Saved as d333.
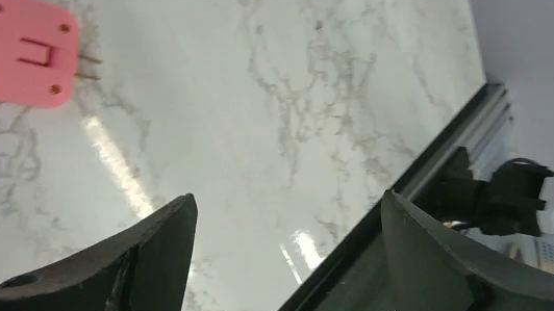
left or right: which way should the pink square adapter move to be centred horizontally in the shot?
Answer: Right.
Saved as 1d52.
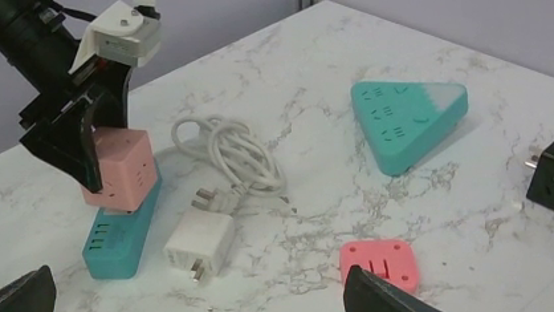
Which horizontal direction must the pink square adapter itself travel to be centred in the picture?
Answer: Left.
